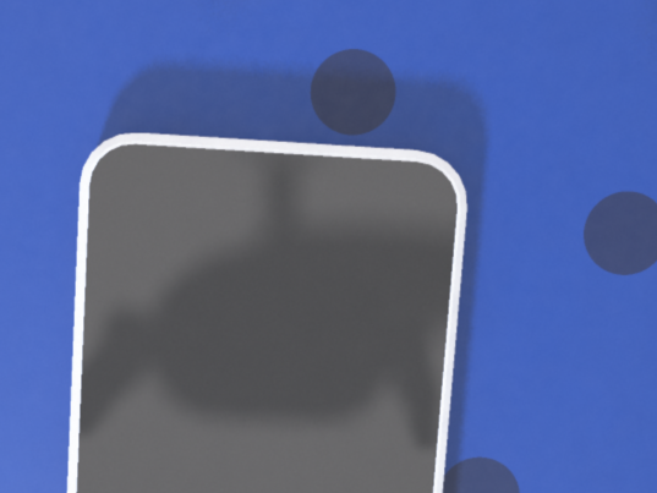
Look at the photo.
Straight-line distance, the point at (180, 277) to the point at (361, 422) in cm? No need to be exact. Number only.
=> 4
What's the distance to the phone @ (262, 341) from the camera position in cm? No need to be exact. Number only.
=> 19
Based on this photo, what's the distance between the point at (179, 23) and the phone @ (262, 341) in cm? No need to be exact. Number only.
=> 6
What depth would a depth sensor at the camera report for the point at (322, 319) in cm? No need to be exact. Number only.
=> 19
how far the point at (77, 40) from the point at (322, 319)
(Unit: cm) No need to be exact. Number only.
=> 7
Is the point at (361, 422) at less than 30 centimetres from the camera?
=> Yes.
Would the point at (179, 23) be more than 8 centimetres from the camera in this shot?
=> Yes.
